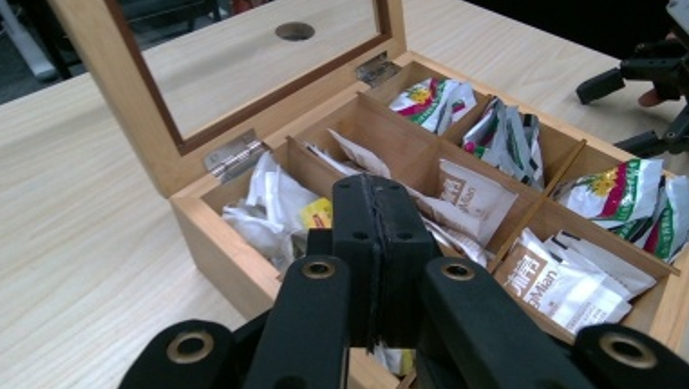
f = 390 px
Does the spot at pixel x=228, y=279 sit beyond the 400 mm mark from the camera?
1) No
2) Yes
1
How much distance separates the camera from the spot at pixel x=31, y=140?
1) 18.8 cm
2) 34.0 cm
2
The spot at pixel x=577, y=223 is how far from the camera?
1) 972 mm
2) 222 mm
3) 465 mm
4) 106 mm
2
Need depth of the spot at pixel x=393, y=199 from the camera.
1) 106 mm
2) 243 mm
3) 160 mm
1
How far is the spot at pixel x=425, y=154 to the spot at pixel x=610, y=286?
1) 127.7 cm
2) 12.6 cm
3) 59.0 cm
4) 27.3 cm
2
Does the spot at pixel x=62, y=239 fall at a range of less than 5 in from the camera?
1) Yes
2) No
2
